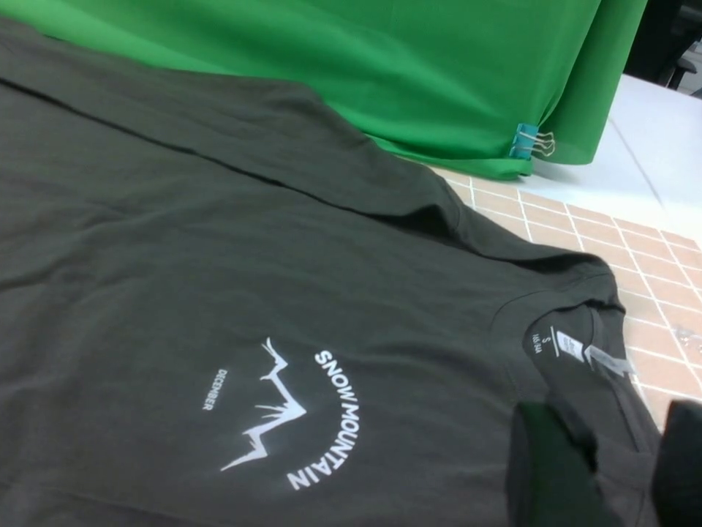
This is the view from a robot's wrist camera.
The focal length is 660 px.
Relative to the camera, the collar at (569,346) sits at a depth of 17 inches.
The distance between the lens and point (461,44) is 24 inches.
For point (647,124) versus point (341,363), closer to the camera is point (341,363).
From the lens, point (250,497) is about 11 inches away.
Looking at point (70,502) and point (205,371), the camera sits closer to point (70,502).
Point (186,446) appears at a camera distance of 11 inches.
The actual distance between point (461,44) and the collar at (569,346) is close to 12 inches.
